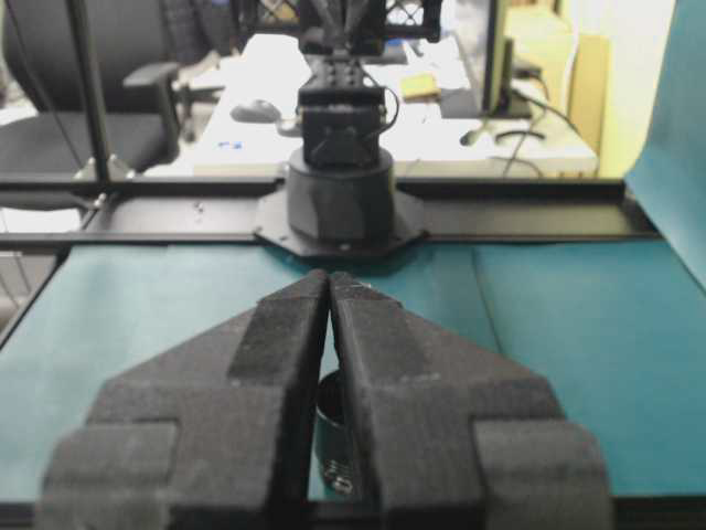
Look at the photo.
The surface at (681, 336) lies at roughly 52.3 centimeters from the camera.
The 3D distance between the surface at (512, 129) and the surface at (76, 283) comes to 69.6 centimeters.
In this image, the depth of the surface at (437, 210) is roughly 74.7 centimeters.
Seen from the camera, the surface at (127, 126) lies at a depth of 166.0 centimeters.
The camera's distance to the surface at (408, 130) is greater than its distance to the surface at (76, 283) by 48.3 centimeters.
